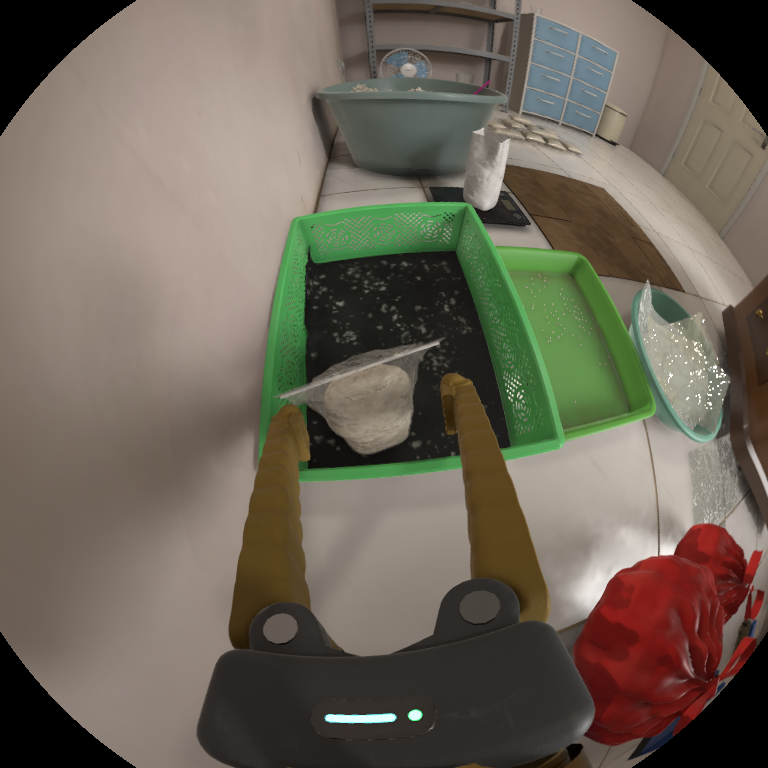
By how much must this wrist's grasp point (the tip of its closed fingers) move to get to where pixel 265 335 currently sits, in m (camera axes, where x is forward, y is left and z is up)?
(0.058, 0.126, 0.079)

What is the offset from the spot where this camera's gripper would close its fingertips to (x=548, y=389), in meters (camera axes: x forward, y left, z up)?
(0.008, -0.173, 0.018)

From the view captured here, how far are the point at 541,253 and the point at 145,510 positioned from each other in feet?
1.903

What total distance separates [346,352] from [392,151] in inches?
21.20

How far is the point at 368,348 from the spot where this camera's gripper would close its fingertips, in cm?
16.2

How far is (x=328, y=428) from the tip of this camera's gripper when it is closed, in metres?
0.124

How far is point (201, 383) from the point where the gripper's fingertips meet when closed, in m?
0.141

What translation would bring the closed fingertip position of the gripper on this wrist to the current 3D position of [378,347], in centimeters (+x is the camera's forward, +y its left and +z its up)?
(14.4, -0.2, 7.4)

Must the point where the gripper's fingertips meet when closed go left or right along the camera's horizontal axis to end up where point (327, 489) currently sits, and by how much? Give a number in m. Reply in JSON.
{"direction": "left", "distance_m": 0.059}

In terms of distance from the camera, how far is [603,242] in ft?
1.547

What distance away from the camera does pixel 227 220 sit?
0.194 meters

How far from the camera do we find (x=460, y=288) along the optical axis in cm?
41.1

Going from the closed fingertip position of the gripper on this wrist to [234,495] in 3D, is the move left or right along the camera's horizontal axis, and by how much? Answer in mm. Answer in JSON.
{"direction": "left", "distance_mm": 116}

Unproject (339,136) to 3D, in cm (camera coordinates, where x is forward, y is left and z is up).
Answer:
(78.1, 17.9, 99.6)

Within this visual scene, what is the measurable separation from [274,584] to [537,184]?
957 millimetres

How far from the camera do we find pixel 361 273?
1.421 ft

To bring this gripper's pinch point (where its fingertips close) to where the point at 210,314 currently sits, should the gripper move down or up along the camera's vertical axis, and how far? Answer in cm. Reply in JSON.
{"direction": "up", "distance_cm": 7.9}

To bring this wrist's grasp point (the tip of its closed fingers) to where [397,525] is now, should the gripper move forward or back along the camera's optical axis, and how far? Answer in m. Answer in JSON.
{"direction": "forward", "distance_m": 0.059}

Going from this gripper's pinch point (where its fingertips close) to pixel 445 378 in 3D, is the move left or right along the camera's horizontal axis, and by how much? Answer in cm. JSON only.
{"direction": "right", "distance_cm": 5.9}

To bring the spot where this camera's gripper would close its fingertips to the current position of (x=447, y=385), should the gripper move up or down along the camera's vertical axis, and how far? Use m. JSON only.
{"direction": "up", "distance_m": 0.023}
